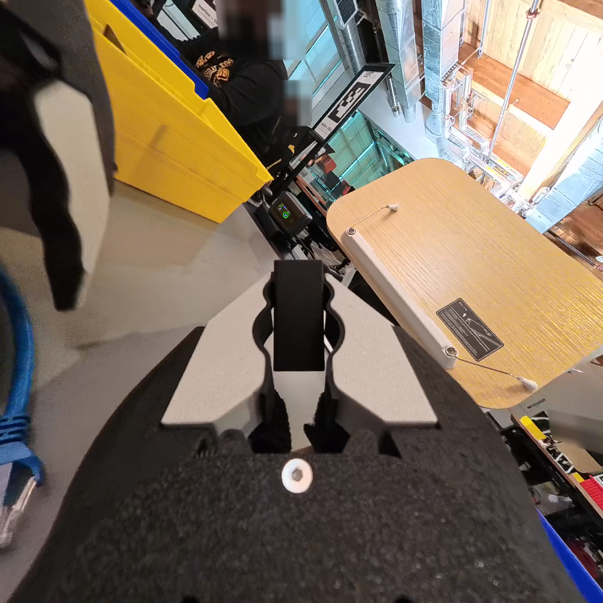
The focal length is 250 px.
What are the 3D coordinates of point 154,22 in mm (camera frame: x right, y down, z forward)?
(-561, -1066, 967)

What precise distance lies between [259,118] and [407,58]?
4283 mm

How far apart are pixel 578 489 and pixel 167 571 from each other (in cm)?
318.6

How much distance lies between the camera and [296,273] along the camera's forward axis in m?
0.121

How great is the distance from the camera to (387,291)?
316 mm

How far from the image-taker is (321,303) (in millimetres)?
118

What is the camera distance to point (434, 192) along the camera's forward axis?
0.385m

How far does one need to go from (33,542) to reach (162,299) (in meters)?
0.142

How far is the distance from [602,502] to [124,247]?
308.4 centimetres

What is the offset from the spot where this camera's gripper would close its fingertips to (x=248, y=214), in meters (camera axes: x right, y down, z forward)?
(-0.110, -0.166, 0.372)

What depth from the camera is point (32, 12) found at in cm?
8.5

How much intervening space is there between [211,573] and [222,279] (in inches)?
10.49

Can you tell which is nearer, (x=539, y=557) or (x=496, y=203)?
(x=539, y=557)

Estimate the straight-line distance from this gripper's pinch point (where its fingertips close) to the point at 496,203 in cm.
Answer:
37.9

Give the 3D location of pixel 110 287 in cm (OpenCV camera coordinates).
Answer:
(-13.1, -1.0, 17.3)

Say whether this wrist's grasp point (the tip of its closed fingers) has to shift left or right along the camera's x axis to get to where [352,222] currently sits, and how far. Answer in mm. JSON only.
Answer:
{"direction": "right", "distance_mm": 77}

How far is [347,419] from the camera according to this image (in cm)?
7.0

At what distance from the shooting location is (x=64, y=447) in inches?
4.19

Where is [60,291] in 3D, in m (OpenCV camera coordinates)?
(-0.108, -0.004, 0.114)

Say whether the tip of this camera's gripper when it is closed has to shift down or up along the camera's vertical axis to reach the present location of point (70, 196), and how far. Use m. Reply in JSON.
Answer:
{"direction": "up", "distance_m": 0.028}

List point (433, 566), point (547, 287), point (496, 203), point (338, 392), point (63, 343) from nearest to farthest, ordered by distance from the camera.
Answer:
point (433, 566)
point (338, 392)
point (63, 343)
point (547, 287)
point (496, 203)

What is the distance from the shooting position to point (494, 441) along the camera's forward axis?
0.059m

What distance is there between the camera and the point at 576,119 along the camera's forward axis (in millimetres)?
2386

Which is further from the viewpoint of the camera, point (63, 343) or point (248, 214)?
point (248, 214)

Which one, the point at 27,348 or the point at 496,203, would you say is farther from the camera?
the point at 496,203

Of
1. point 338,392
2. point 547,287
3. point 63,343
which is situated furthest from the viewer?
point 547,287

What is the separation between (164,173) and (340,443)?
1.068ft
